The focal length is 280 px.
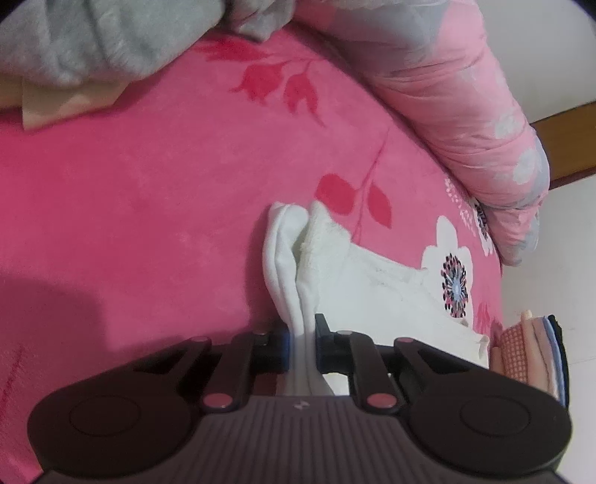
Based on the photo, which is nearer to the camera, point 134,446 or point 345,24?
point 134,446

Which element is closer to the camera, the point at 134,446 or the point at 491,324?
the point at 134,446

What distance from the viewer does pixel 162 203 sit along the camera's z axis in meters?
0.129

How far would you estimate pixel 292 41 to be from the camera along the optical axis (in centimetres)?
25.4

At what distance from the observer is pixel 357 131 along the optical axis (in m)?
0.288

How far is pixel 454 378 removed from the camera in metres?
0.062

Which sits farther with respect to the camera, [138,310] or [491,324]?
[491,324]

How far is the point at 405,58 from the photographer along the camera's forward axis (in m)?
0.271

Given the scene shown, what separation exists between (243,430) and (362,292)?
0.547 ft

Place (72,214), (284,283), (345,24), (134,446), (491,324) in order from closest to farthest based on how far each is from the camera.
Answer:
(134,446) < (72,214) < (284,283) < (345,24) < (491,324)

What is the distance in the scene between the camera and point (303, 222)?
0.166 meters

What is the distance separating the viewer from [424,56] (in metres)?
0.261

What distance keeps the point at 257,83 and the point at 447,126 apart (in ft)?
1.085

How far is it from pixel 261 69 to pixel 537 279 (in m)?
1.868

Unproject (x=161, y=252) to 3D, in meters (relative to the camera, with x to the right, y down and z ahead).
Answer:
(-0.067, -0.001, 0.122)

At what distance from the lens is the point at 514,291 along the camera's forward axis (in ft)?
4.444

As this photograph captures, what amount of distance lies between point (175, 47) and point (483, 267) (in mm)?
737

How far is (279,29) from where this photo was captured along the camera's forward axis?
243mm

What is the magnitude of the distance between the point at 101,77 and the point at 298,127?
6.55 inches

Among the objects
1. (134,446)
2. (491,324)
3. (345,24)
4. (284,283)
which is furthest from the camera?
(491,324)

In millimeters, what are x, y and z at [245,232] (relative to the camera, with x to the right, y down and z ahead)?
(-32, -13, 160)

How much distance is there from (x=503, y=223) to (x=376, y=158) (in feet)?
2.196

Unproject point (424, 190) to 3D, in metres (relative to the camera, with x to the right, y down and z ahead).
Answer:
(0.188, -0.098, 0.382)
